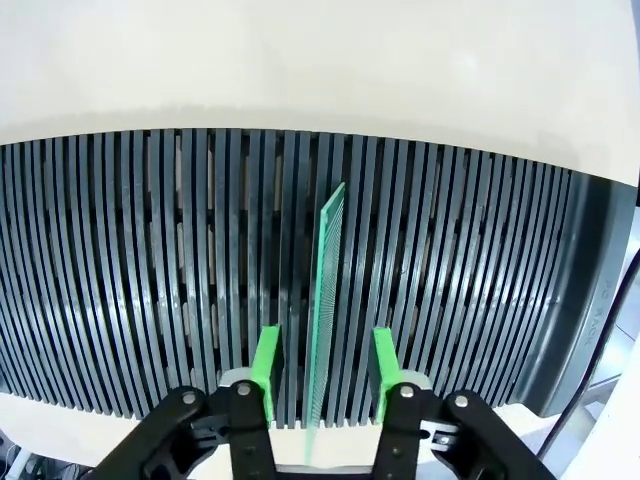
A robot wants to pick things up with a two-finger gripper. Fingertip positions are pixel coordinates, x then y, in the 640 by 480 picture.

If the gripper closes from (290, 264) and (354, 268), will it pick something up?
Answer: Yes

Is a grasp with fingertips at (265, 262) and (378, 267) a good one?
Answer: Yes

